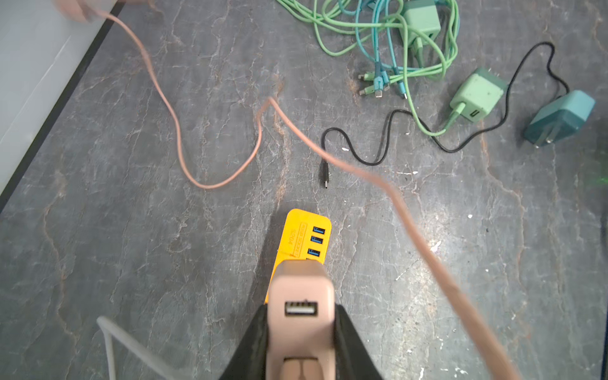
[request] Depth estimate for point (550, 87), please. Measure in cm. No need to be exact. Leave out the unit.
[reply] 28
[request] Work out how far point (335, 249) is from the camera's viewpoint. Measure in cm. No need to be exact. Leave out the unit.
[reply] 25
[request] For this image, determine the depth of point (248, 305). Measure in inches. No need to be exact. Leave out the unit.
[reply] 9
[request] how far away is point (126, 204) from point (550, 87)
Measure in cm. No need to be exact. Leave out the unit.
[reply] 56
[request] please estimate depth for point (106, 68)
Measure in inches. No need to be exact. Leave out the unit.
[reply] 12
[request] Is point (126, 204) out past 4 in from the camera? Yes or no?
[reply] yes
